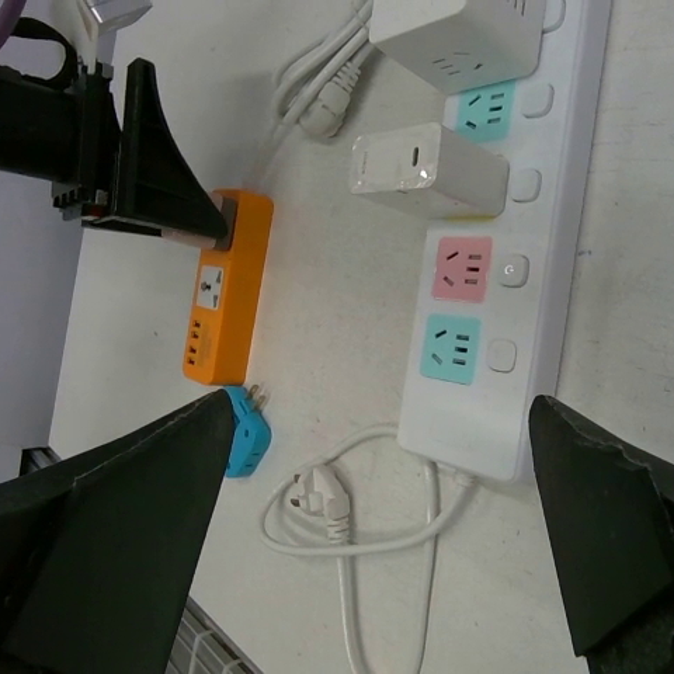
[request] Horizontally speaking, does the orange power strip @ [229, 274] need to move left or right to be in the middle of the image?
A: right
B: left
[reply] A
[request] To reach the orange power strip @ [229, 274], which way would the plug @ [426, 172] need to slide across the image, right or left?
A: left
B: right
[reply] A
[request] Keeping the orange power strip @ [229, 274] where it is, which way must the white power strip @ [492, 312] be moved to reach it, right or left?
A: left
B: right
[reply] A
[request] With respect to the image's vertical axis, is the white power strip @ [492, 312] displaced down or up from the plug?
A: down
B: up
[reply] A
[request] If the gripper picked up the plug, would it bring it closer to the camera or farther from the camera to place it at the orange power strip @ [229, 274]?
A: farther
B: closer
[reply] A
[request] depth check: moving the orange power strip @ [229, 274] to the white power strip @ [492, 312], does it go closer to the camera or farther from it?
A: closer
B: farther
[reply] A
[request] On the screen, which way vertically is the plug from the orange power strip @ [229, 274]? Up or down?
A: down
B: up
[reply] B
